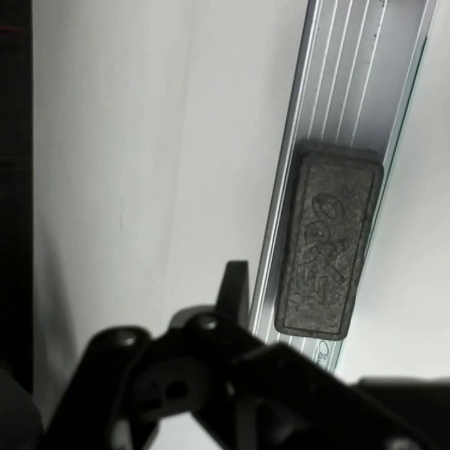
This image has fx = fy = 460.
Input: Is the black rectangular block at 340,172's width bigger than 0.022 metres? Return JSON.
Output: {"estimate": true}
Input: Actual length of the black rectangular block at 340,172, please. Give it in meters. Return JSON.
Output: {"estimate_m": 0.123}
Input: Work out how far the black rectangular block at 340,172 is from the camera's viewpoint. Give it in meters. Return JSON.
Output: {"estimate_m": 0.262}
